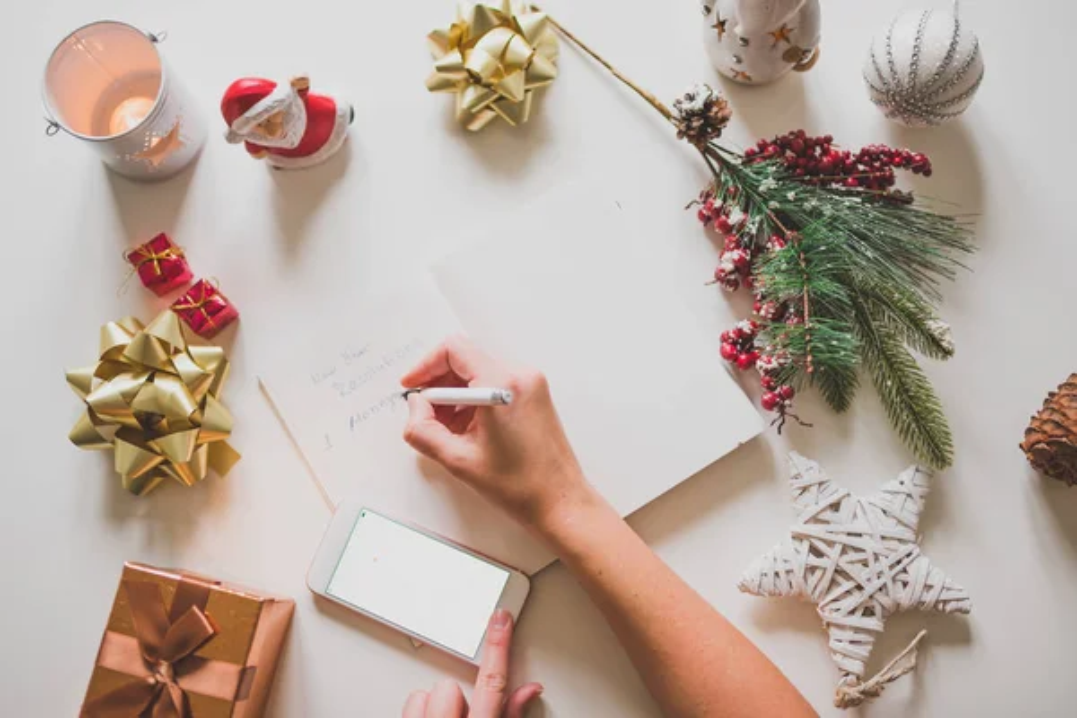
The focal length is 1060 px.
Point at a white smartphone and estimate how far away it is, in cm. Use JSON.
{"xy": [413, 580], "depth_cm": 61.1}
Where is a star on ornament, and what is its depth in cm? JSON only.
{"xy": [857, 569], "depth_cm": 58.7}
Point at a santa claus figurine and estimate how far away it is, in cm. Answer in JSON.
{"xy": [284, 121], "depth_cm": 59.0}
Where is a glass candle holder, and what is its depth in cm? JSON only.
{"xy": [122, 101], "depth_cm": 62.0}
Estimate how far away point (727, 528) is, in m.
0.617
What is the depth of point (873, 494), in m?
0.615
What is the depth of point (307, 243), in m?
0.639
